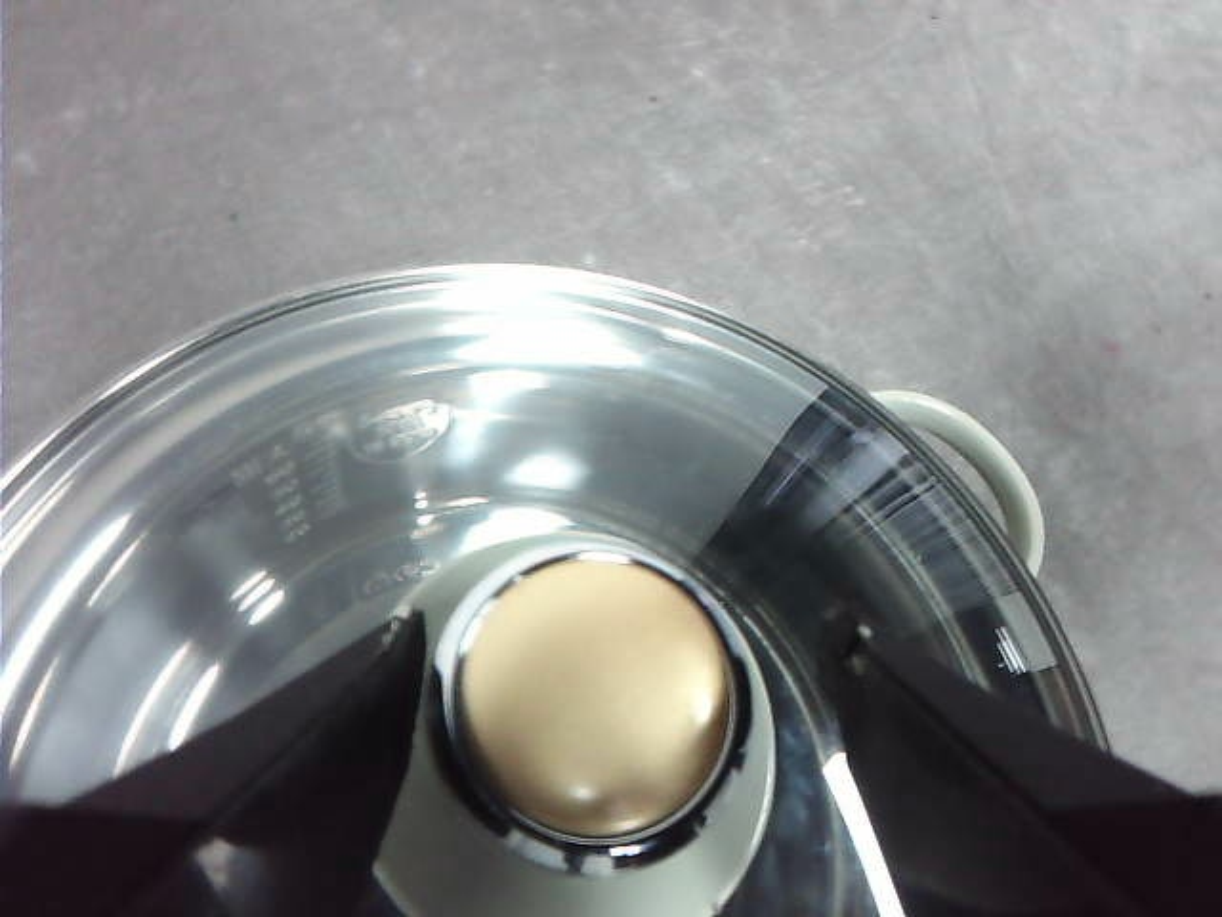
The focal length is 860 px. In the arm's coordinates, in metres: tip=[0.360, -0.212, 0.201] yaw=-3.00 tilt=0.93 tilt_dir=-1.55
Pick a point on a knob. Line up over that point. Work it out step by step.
Knob: pixel (594, 698)
Going straight down, the gripper lands at: (625, 635)
Gap right in the image ≈ -0.005 m
Gap up in the image ≈ -0.011 m
Image right, in the arm's axes = (cos(yaw), sin(yaw)) = (cos(-3.00), sin(-3.00)) = (-0.990, -0.141)
Image up, in the arm's axes = (-sin(yaw), cos(yaw)) = (0.141, -0.990)
Move = gap right × image right + gap up × image up = -0.005 × (-0.990, -0.141) + (-0.011) × (0.141, -0.990) = (0.003, 0.012) m
Goal = tip + move = (0.360, -0.212) + (0.003, 0.012) = (0.363, -0.200) m
Distance to move = √(0.003² + 0.012²) = 0.012 m
Lined up to begin with (within 0.02 m)? 0.012 < 0.02, so yes
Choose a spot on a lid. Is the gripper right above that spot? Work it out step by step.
Lid: pixel (382, 461)
Going straight down, the gripper lands at: (625, 635)
Gap right in the image ≈ -0.051 m
Gap up in the image ≈ 0.071 m
Image right, in the arm's axes = (cos(yaw), sin(yaw)) = (cos(-3.00), sin(-3.00)) = (-0.990, -0.141)
Image up, in the arm's axes = (-sin(yaw), cos(yaw)) = (0.141, -0.990)
Move = gap right × image right + gap up × image up = -0.051 × (-0.990, -0.141) + 0.071 × (0.141, -0.990) = (0.061, -0.063) m
Goal = tip + move = (0.360, -0.212) + (0.061, -0.063) = (0.421, -0.275) m
Distance to move = √(0.061² + (-0.063)²) = 0.088 m
Lined up (within 0.02 m)? 0.088 ≥ 0.02, so no
